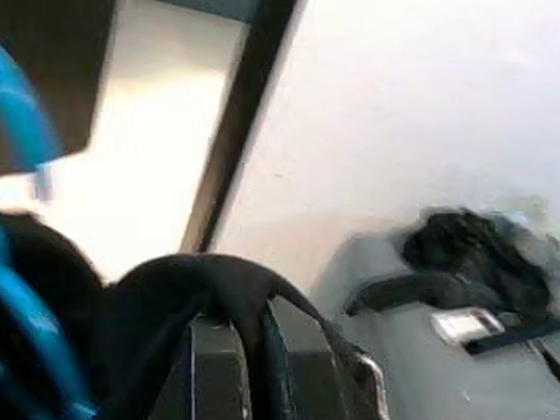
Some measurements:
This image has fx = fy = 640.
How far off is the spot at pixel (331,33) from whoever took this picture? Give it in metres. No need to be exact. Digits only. 1.04
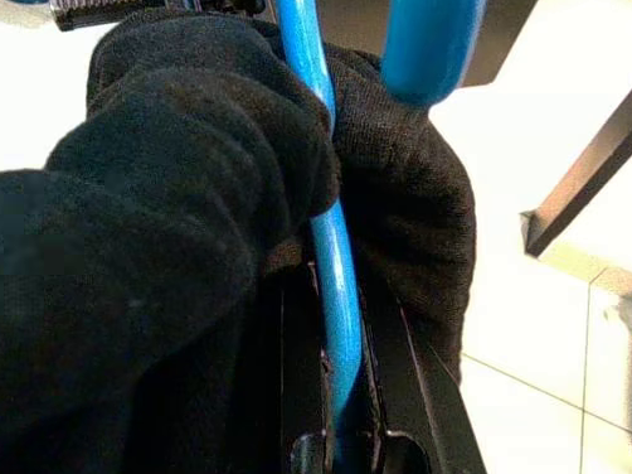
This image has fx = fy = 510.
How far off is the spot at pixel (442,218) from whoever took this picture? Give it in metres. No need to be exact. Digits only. 0.09
